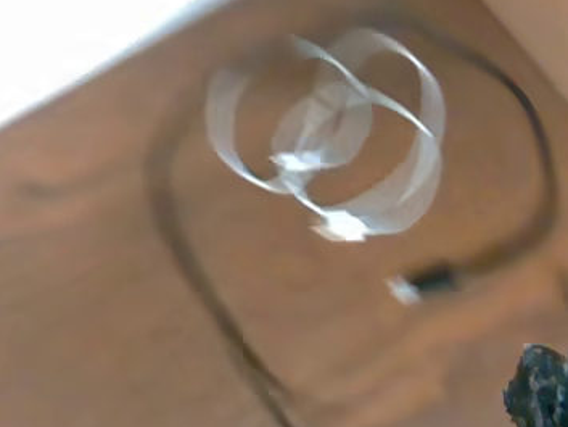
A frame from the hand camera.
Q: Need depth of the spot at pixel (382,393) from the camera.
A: 34.5 centimeters
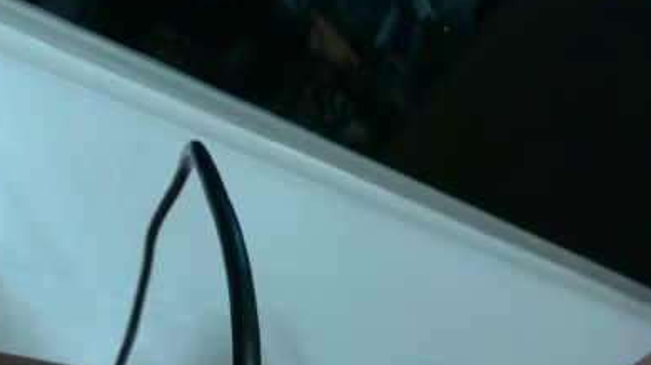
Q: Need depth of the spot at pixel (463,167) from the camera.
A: 92.7 centimeters
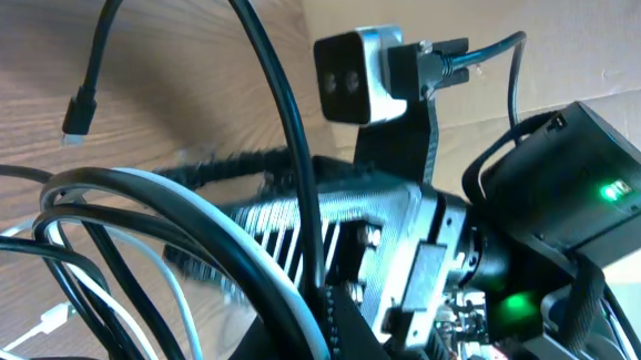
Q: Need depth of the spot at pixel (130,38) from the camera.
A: 40.5 centimeters
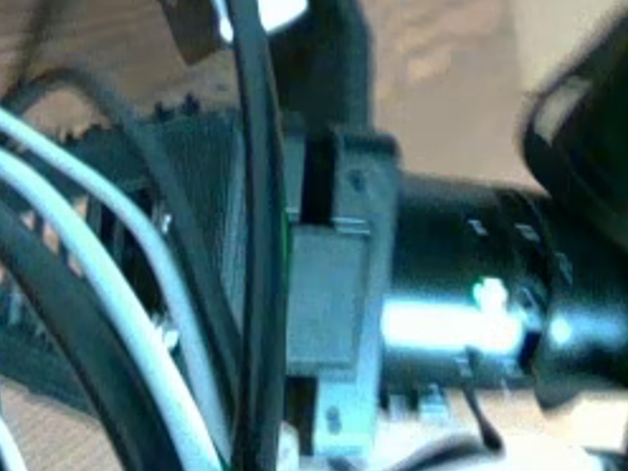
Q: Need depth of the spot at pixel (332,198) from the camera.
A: 16.0 centimeters
